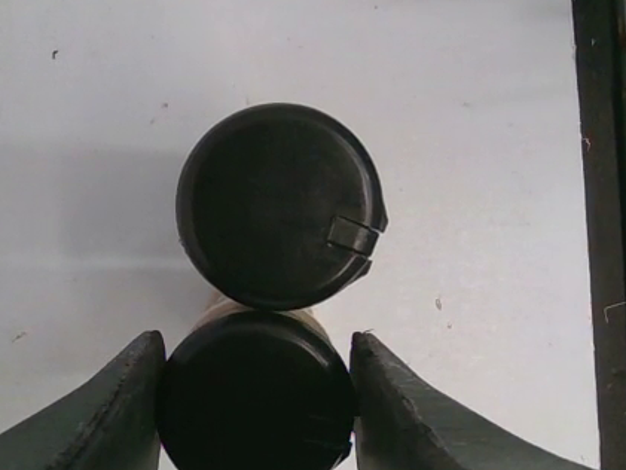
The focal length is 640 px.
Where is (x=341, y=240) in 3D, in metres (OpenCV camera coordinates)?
(0.005, 0.001, 0.126)

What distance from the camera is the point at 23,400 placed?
226 millimetres

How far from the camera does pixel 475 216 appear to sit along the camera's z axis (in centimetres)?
23.5

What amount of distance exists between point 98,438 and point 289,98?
16.6 centimetres

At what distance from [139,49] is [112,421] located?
167 millimetres

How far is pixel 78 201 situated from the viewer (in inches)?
8.85

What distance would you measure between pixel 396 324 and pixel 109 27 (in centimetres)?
14.7

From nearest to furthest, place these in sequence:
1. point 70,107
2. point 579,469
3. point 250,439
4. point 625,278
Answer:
point 579,469, point 250,439, point 70,107, point 625,278

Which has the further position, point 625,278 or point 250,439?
point 625,278

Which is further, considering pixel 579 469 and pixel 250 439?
pixel 250 439

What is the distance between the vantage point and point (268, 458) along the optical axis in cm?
12.5

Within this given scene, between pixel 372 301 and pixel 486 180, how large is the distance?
0.195ft

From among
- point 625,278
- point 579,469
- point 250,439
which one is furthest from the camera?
point 625,278

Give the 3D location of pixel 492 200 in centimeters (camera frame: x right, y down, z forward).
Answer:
(6.4, -1.2, 23.5)

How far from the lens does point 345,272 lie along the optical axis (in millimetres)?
126

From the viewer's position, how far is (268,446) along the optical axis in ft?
0.410

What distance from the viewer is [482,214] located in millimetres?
235

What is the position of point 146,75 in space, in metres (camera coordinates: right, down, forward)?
(-0.059, -0.056, 0.225)

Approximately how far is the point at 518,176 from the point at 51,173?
0.549 feet

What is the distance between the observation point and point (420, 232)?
9.21 inches

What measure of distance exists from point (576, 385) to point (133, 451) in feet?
0.618

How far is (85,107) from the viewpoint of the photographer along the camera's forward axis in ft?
0.734
